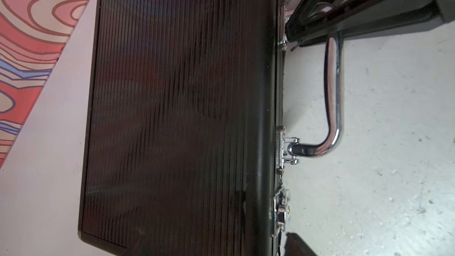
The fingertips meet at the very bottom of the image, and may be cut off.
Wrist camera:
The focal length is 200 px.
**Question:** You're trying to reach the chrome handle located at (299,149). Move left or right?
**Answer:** right

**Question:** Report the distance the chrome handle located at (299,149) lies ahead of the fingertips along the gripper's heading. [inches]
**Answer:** 2.6

